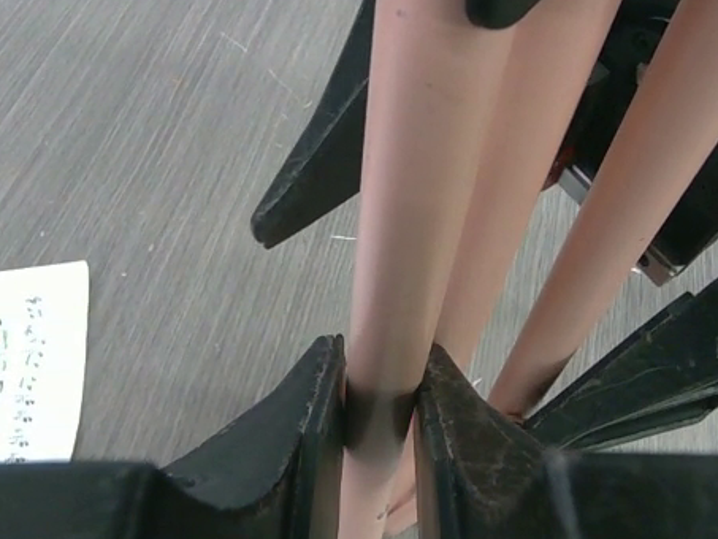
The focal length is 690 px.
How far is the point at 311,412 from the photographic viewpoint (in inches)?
4.02

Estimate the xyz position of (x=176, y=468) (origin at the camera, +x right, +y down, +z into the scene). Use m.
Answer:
(-0.021, 0.023, 0.081)

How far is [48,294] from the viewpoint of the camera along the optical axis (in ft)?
1.23

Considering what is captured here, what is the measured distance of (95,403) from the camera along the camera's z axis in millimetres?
347

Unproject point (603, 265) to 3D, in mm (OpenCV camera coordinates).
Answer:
(47, -1, 130)

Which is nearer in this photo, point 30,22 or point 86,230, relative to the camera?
point 86,230

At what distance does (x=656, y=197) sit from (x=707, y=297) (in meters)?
0.03

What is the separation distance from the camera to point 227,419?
0.34 meters

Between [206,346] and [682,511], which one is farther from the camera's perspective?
[206,346]

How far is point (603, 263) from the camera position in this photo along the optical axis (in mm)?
129

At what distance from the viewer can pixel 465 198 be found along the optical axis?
96 mm

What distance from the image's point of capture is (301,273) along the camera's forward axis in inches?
15.36

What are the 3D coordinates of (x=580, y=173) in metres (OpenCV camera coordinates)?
(0.066, -0.029, 0.201)

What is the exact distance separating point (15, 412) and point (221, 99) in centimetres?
23.3

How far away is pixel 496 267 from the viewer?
130mm

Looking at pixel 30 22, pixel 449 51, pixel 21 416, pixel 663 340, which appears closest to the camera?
pixel 449 51

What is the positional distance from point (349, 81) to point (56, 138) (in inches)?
12.71

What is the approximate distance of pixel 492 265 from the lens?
0.425 feet

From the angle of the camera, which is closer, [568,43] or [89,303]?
[568,43]

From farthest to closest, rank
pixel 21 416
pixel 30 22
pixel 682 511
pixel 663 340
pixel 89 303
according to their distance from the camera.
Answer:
pixel 30 22 → pixel 89 303 → pixel 21 416 → pixel 663 340 → pixel 682 511

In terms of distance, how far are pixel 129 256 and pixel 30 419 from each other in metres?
0.10

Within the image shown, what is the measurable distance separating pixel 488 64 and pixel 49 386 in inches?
12.98
